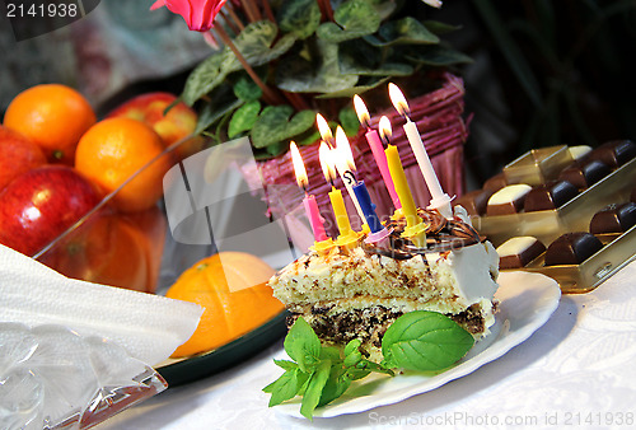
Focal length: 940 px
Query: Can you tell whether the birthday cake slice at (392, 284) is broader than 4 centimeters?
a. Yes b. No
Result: a. Yes
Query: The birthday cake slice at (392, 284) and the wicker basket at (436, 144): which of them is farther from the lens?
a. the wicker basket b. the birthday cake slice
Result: a. the wicker basket
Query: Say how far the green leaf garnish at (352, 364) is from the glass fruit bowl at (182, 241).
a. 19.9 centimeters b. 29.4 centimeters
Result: a. 19.9 centimeters
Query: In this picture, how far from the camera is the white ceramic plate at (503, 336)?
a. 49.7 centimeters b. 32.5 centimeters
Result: a. 49.7 centimeters
